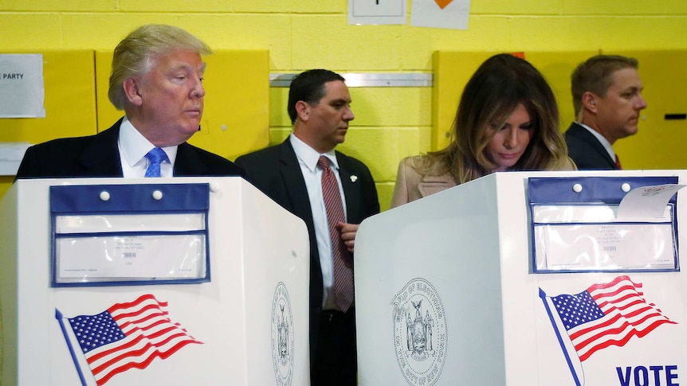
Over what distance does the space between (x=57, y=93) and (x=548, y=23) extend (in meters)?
2.12

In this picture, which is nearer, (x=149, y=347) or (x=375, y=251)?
(x=149, y=347)

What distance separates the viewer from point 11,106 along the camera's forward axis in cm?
291

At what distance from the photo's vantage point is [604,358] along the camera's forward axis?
1.03 m

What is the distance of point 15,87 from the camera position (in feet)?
9.56

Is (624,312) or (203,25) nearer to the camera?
(624,312)

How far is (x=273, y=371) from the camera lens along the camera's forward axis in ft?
3.94

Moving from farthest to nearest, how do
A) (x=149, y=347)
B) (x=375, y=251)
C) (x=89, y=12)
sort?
1. (x=89, y=12)
2. (x=375, y=251)
3. (x=149, y=347)

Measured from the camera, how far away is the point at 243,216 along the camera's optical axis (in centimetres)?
107

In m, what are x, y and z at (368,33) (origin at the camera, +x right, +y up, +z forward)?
(0.11, 0.69, 3.07)

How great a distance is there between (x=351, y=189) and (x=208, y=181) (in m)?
1.80

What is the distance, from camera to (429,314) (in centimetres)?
121

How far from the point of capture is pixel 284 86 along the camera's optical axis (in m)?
3.07

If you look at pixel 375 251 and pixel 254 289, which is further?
pixel 375 251

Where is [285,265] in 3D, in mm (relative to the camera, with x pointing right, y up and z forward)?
(-111, -139, 1363)

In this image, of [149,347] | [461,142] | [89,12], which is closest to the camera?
[149,347]

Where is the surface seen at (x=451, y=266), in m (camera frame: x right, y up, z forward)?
(0.17, -0.12, 1.14)

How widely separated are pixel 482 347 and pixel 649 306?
255 mm

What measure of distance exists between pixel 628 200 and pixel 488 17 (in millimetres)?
2219

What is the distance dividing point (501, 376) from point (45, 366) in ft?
2.15

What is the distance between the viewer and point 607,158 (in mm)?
2707

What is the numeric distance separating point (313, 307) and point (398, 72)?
3.77ft

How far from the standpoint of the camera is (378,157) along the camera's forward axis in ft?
10.2
